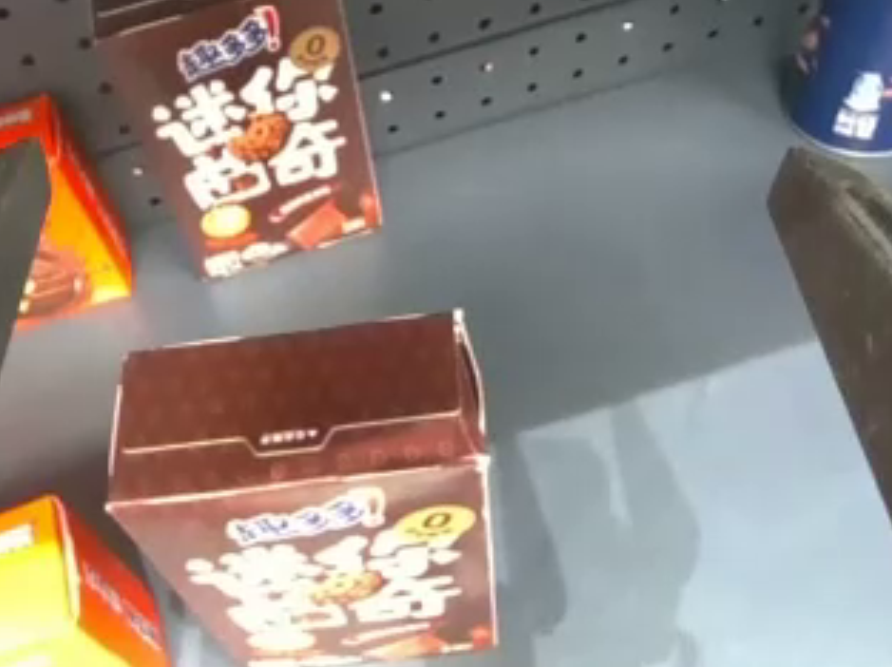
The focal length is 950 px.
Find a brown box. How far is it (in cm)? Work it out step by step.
Pixel: (300, 440)
Edge pixels: (119, 520), (484, 478)
Size in the image = sqrt((484 - 119)^2 + (520 - 478)^2) = 367 px
Actual size: about 8.5 cm
Distance from the camera = focal length * actual size / size in the image = 950 * 8.5 / 367 = 22.0 cm
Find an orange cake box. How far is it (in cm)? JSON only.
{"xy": [47, 619], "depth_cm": 25.2}
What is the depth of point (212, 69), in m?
0.359
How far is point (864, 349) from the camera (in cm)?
9.7
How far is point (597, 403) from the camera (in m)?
0.383
